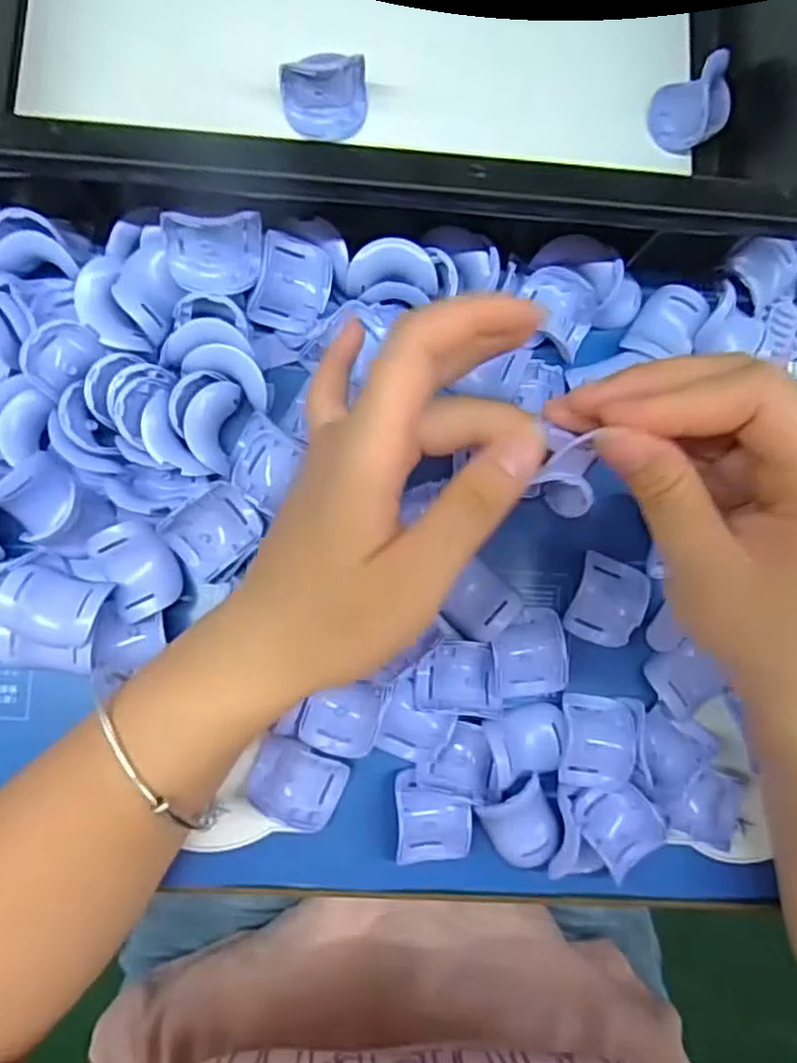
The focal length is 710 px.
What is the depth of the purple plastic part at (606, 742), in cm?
29.7
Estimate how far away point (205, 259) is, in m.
0.26
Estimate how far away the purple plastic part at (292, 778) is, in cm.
29.1
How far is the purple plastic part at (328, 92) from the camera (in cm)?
31.5
